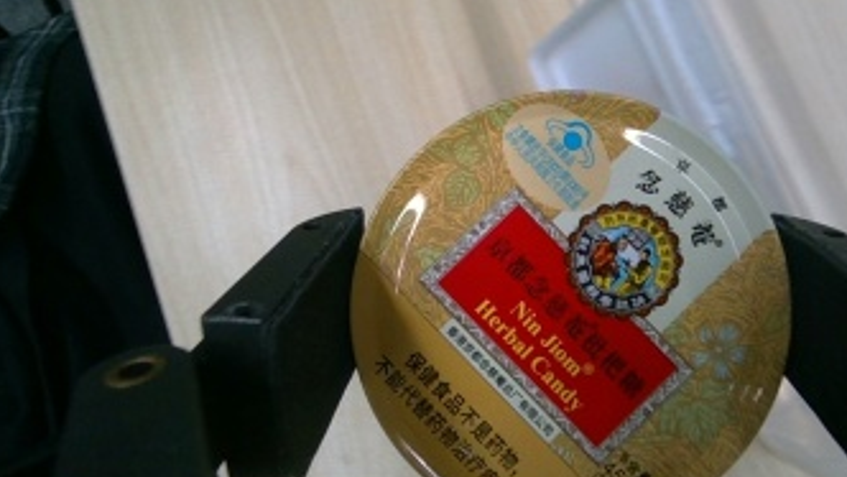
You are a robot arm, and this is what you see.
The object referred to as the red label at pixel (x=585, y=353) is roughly 1.2 inches long.
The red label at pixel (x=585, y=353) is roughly 0.5 inches across.
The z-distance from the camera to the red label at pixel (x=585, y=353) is 3.0 inches.
